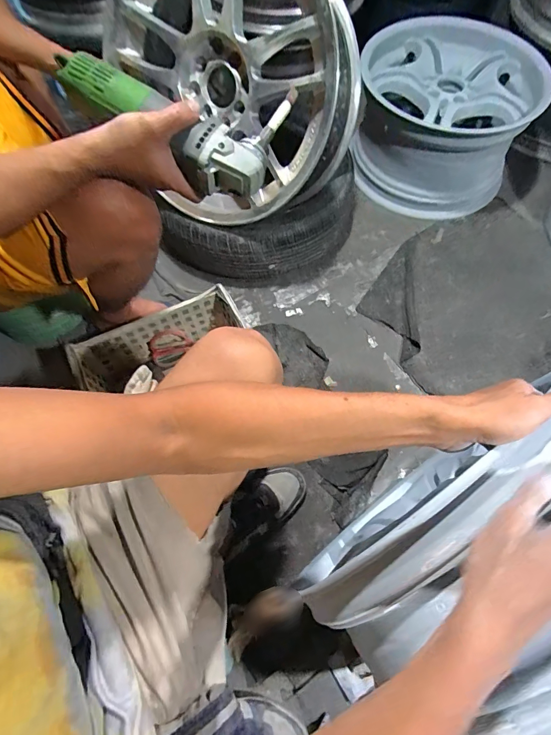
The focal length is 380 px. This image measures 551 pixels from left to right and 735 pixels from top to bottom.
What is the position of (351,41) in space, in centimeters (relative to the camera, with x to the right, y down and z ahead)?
(14.9, -62.3, 77.7)

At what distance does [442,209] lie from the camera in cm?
107.5

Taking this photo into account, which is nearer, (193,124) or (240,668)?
(193,124)

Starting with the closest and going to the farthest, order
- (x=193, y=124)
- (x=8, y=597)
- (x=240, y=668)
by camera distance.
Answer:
(x=8, y=597) < (x=193, y=124) < (x=240, y=668)

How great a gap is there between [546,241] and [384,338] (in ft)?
1.874

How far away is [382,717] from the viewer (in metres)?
0.227

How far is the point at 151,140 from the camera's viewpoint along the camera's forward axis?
422mm

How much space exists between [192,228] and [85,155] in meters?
0.441

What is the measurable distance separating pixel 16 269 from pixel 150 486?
376 mm

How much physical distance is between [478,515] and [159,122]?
1.642ft

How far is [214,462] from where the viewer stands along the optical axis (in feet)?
1.032

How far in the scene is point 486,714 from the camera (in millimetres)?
279

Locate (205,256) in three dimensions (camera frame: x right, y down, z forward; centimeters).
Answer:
(-16.3, -25.9, 92.8)

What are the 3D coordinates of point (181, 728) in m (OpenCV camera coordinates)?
(-0.086, 0.332, 0.323)

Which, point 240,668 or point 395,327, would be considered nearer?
point 240,668

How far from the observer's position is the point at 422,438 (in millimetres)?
312

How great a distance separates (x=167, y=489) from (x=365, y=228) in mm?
894

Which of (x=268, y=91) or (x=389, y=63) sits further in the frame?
(x=389, y=63)

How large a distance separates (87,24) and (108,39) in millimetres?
353

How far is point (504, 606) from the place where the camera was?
228mm

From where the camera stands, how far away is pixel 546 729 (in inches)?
10.13

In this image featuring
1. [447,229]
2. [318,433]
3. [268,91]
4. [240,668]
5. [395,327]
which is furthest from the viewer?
[447,229]

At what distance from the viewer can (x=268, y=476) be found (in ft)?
2.321
